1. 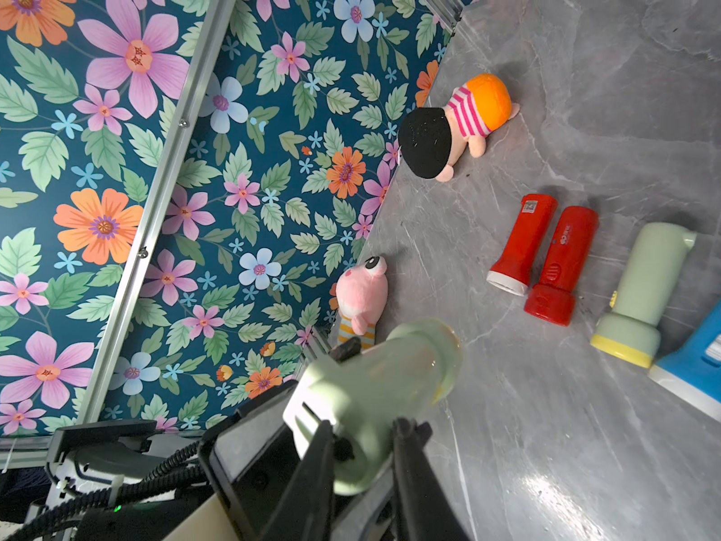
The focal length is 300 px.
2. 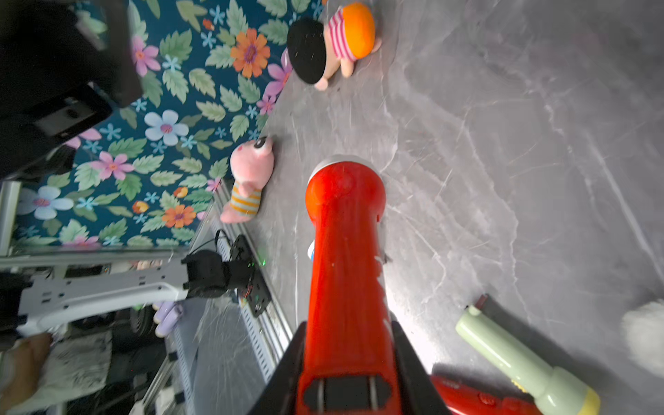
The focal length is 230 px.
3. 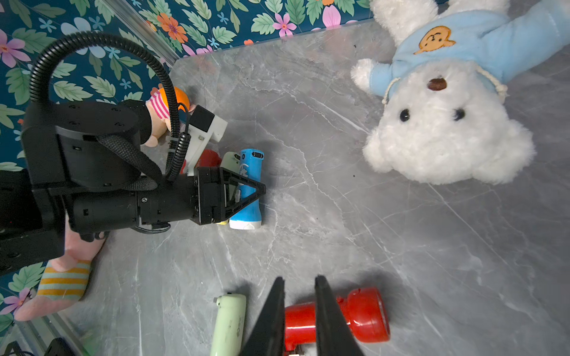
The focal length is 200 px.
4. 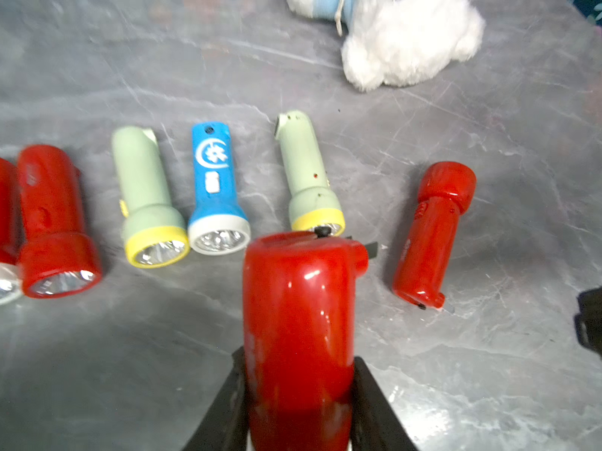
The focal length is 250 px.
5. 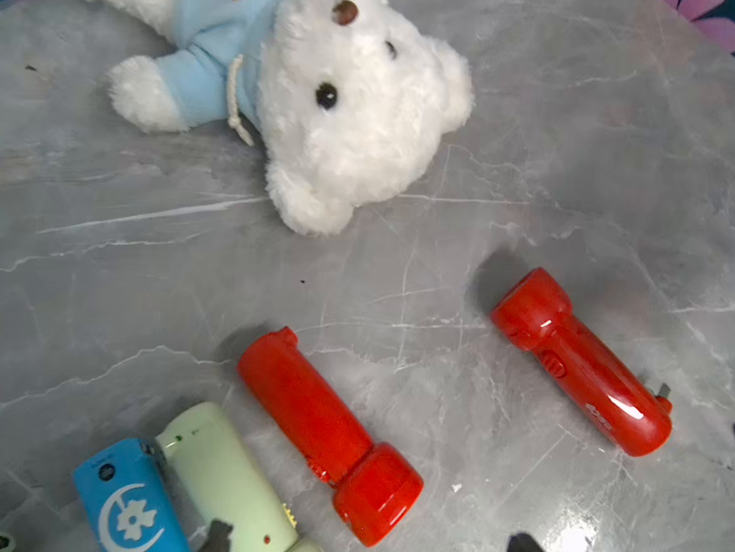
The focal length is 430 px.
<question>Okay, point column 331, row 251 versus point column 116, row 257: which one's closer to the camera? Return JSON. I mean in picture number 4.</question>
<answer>{"value": "point column 331, row 251"}</answer>
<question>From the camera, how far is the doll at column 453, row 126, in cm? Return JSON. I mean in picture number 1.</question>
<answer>{"value_cm": 44.7}</answer>
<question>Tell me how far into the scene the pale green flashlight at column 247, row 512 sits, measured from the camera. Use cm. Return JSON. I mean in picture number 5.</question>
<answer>{"value_cm": 21.2}</answer>
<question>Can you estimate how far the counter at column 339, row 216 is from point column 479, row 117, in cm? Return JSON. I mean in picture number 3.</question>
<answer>{"value_cm": 18.0}</answer>
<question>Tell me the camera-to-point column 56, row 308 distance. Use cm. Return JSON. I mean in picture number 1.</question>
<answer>{"value_cm": 46.7}</answer>
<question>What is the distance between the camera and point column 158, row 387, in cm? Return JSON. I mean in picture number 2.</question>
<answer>{"value_cm": 80.1}</answer>
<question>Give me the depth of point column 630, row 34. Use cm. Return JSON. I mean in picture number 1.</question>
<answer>{"value_cm": 35.3}</answer>
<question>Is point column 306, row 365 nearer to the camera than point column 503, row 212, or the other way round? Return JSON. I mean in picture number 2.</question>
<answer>{"value": "point column 306, row 365"}</answer>
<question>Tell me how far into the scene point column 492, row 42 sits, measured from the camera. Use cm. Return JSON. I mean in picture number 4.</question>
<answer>{"value_cm": 36.0}</answer>
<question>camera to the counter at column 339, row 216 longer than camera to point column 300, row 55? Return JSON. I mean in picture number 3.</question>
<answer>{"value": false}</answer>
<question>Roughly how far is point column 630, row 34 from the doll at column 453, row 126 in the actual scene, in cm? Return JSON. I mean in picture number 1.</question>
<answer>{"value_cm": 21.1}</answer>
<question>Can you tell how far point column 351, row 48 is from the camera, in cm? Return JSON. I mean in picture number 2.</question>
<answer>{"value_cm": 41.0}</answer>
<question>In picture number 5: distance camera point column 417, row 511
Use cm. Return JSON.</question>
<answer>{"value_cm": 25.0}</answer>
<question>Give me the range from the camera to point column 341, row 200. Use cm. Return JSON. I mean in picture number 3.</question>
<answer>{"value_cm": 29.2}</answer>
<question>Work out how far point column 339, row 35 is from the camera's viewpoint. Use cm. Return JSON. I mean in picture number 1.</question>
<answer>{"value_cm": 55.0}</answer>
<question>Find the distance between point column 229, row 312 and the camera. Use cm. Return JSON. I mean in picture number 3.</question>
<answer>{"value_cm": 26.5}</answer>
